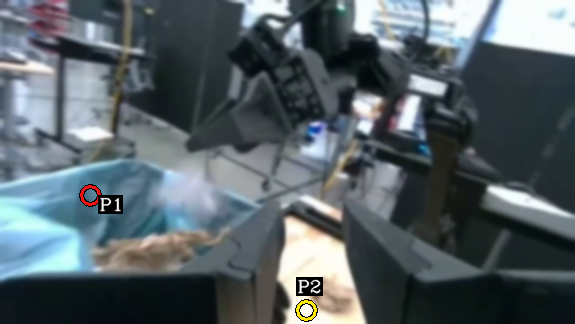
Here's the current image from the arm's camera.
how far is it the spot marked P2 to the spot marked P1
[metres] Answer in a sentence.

distance from the spot marked P2 to the spot marked P1 is roughly 0.39 metres

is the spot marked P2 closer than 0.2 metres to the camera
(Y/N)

N

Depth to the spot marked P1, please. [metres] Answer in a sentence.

The z-distance from the camera to the spot marked P1 is 0.29 metres.

